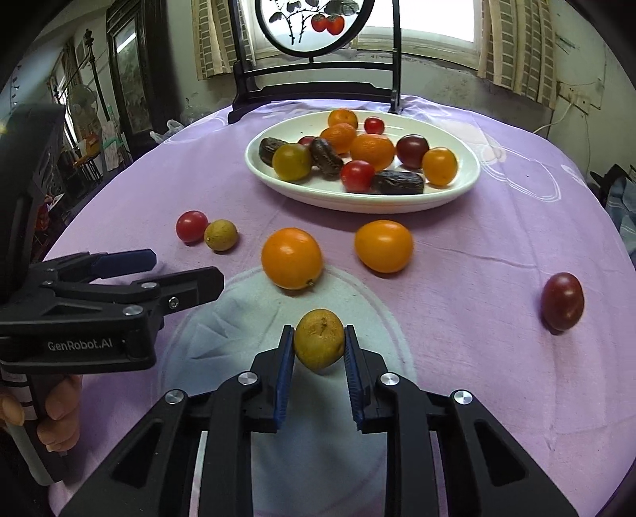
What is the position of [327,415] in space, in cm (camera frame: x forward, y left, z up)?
(10.9, -0.4, -7.3)

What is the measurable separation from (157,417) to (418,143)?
0.920 ft

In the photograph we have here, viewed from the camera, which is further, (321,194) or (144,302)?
(321,194)

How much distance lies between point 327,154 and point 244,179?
0.108 meters

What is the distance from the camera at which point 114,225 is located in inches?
9.37

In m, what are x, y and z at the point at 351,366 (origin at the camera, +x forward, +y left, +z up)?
(0.089, -0.013, -0.037)

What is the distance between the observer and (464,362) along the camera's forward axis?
118 millimetres

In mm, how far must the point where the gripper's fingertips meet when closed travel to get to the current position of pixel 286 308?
34

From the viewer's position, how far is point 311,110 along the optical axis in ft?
1.349

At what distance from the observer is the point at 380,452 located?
3.70 inches

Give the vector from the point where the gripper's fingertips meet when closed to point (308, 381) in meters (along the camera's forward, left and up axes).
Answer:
(-0.007, 0.007, -0.022)

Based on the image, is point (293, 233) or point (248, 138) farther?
point (248, 138)

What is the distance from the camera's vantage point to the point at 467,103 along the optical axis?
0.704 m

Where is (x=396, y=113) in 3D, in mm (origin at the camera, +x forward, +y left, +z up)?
(345, -133, 273)

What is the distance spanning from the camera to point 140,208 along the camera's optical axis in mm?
250

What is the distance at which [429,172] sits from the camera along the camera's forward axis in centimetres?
20.3

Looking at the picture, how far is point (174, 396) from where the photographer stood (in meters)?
0.062

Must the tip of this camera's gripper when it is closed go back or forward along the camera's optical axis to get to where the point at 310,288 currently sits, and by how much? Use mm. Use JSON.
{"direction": "forward", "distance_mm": 30}

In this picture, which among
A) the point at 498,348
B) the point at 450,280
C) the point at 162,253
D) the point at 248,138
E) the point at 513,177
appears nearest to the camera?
the point at 498,348

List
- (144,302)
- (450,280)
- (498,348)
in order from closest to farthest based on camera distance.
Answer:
(144,302) → (498,348) → (450,280)

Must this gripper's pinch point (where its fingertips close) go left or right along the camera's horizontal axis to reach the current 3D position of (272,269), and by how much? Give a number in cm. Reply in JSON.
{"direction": "left", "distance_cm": 3.0}

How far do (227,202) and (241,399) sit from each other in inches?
8.27

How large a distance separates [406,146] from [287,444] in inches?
10.53

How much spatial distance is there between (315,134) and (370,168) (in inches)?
6.59

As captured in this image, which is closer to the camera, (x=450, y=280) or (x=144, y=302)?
(x=144, y=302)

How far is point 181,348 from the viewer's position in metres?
0.137

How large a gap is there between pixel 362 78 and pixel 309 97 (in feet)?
2.116
